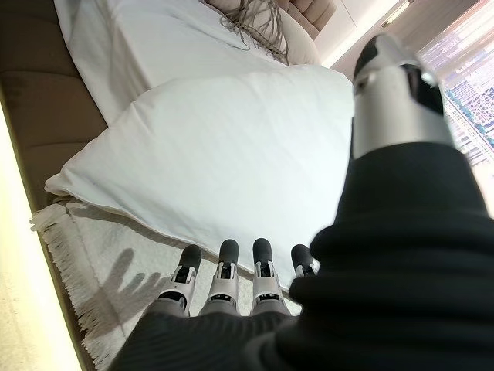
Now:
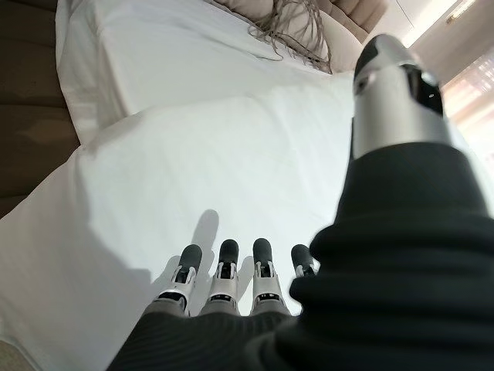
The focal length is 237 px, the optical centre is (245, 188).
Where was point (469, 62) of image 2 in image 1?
hidden
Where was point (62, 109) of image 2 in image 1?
[77, 78]
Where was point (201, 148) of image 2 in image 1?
[212, 108]
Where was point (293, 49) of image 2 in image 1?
[257, 41]
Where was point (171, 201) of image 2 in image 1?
[201, 137]
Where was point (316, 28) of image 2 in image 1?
[276, 23]
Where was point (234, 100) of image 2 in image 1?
[226, 80]
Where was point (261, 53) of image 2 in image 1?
[232, 43]
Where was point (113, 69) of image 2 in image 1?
[130, 49]
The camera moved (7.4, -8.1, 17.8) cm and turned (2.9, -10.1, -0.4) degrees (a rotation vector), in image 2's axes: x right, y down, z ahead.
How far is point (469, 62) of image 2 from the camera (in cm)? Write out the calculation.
In image 1: hidden, so can't triangulate
Depth by eye ≈ 216.8 cm
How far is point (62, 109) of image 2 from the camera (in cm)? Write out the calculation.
In image 1: (77, 78)
Lens distortion: small
With the camera's turn undone = (77, 78) rotated by (-2.9, 10.1, 0.4) degrees = (137, 101)
Parallax in x = 137 - 62 = 75 px
Pixels from centre = 137 - 245 = -108 px
Depth = (focal length · move right - pixels from centre · move ahead) / parallax = (237 · 7.4 - (-108) · 17.8) / 75 = (1753.8 - (-1922.4)) / 75 = 3676.2 / 75 = 49.0 cm
